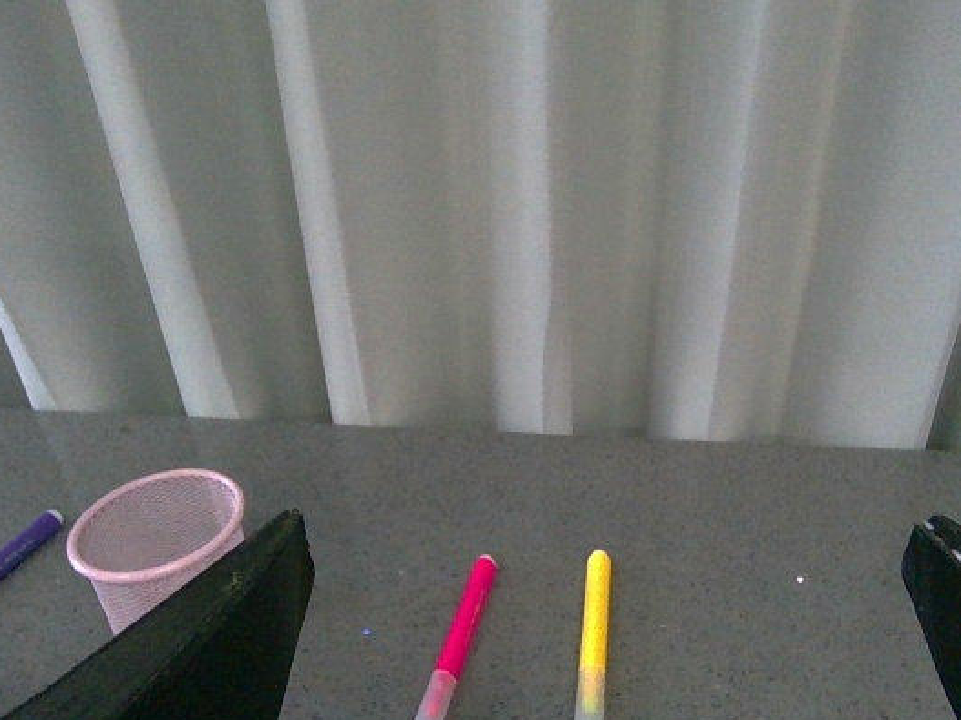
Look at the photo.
<question>Figure out the distance from the fingertips to the pink pen at pixel 449,666.</question>
<answer>The pink pen at pixel 449,666 is 354 mm away.</answer>
